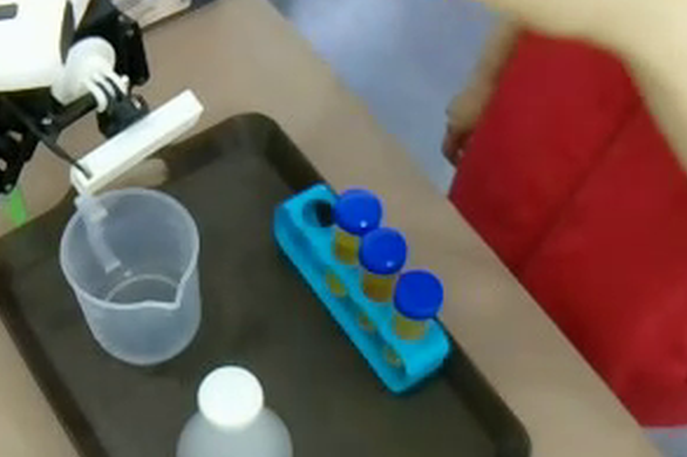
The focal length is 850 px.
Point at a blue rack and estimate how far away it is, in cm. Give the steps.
Location: (402, 364)
Edges: (291, 198), (428, 375)
Size in pixels = √((428 − 291)² + (375 − 198)²) = 224 px
Actual size ≈ 17.2 cm
Distance = focal length × actual size / size in pixels = 850 × 17.2 / 224 = 65.3 cm
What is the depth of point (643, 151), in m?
0.59
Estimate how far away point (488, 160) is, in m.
0.78
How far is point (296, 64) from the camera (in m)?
0.80
